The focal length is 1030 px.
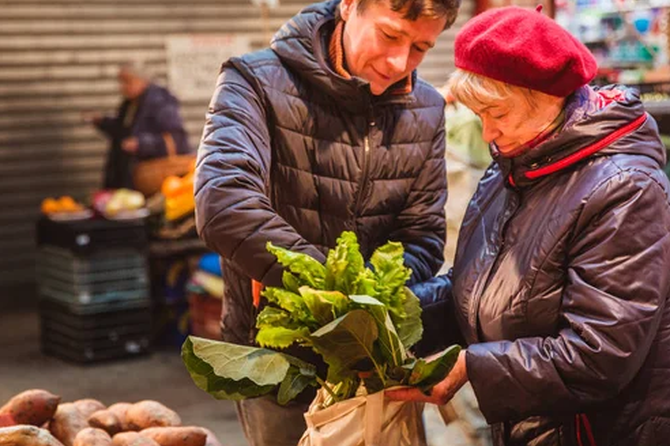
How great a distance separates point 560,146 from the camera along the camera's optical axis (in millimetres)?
2117

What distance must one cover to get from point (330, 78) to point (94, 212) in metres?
5.30

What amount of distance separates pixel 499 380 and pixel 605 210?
398mm

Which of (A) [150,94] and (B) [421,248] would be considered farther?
(A) [150,94]

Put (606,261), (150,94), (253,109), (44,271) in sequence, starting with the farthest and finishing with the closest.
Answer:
(150,94)
(44,271)
(253,109)
(606,261)

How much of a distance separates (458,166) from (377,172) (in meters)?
2.47

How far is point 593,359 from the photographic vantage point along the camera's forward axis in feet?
6.57

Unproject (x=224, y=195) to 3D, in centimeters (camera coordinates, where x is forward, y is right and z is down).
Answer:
(228, -24, -6)

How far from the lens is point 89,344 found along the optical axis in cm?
743

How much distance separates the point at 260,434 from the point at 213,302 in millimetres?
4606

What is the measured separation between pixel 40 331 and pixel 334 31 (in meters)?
6.54

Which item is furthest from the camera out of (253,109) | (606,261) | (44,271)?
(44,271)

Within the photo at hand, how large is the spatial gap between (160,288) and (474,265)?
582 cm

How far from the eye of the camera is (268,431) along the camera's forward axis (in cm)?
262

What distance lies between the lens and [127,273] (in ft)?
24.5

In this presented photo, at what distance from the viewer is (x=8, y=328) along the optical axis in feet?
28.9

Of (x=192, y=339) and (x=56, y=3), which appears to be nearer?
(x=192, y=339)

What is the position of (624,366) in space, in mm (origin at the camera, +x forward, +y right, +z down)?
(2019, 566, 281)

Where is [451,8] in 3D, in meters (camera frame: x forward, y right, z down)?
(2.41, 0.27, -0.50)

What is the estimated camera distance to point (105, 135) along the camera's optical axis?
34.3 ft

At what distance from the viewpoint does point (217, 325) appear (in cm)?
706

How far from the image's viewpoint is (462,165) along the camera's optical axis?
5.03m
